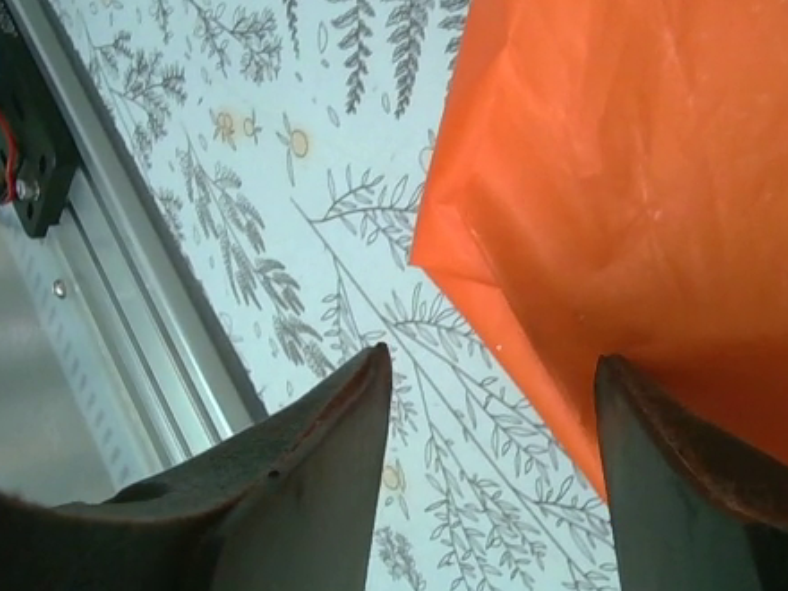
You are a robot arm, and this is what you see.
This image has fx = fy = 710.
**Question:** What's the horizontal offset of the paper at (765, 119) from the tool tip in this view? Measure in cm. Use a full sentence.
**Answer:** With respect to the gripper tips, the lateral displacement of the paper at (765, 119) is 4.7 centimetres to the right.

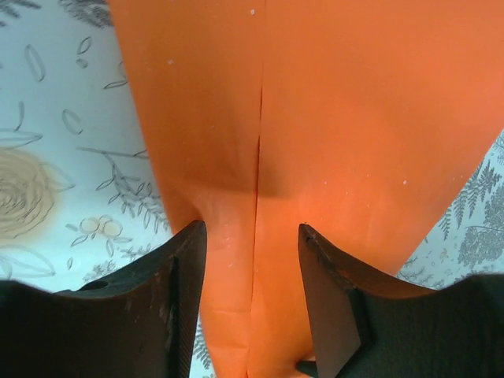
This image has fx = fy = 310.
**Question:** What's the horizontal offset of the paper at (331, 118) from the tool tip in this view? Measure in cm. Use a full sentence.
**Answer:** With respect to the gripper tips, the lateral displacement of the paper at (331, 118) is 4.5 centimetres to the right.

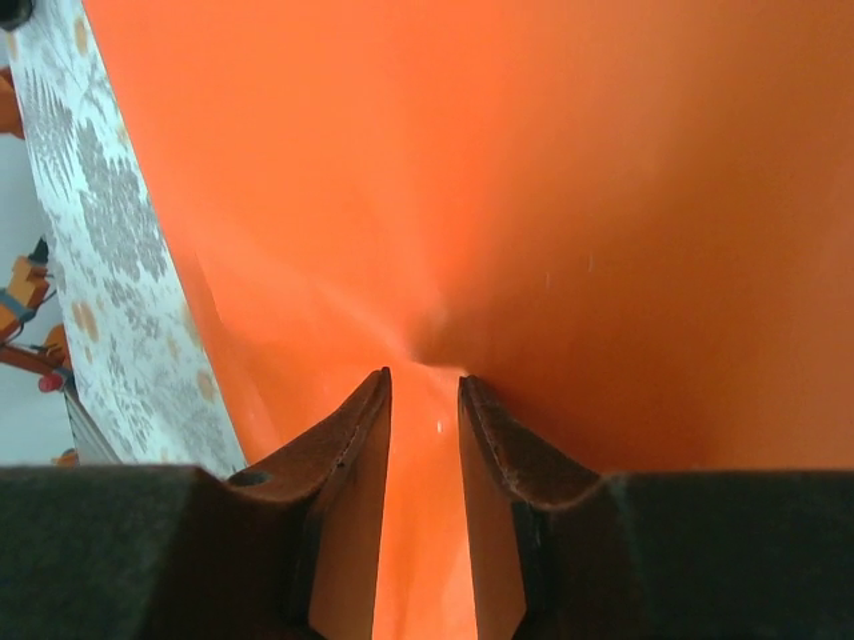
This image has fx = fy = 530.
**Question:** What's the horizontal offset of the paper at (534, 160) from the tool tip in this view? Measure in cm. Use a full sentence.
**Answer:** With respect to the gripper tips, the lateral displacement of the paper at (534, 160) is 2.5 centimetres to the right.

